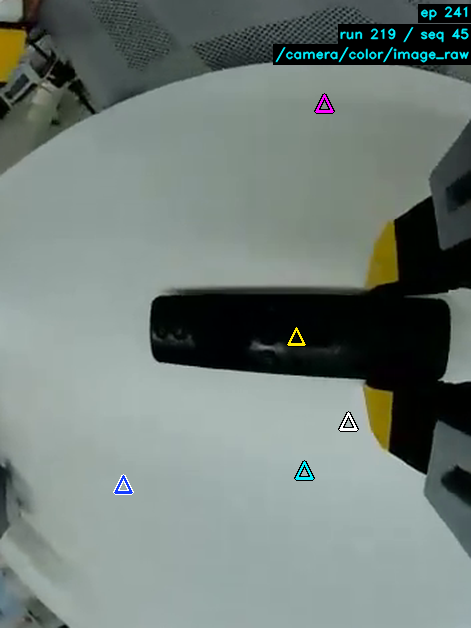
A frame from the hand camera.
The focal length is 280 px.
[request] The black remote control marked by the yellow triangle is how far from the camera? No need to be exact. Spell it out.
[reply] Twelve centimetres
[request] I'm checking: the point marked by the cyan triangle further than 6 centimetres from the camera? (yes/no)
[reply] Yes
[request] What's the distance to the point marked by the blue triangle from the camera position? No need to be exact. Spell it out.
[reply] Nineteen centimetres
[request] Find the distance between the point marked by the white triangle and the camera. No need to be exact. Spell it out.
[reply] Fourteen centimetres
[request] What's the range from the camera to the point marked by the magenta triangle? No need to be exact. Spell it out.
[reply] Fifteen centimetres
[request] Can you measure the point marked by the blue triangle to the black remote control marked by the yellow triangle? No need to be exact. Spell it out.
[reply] Nineteen centimetres
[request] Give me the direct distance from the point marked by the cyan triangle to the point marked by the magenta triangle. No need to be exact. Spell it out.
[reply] Twenty-four centimetres
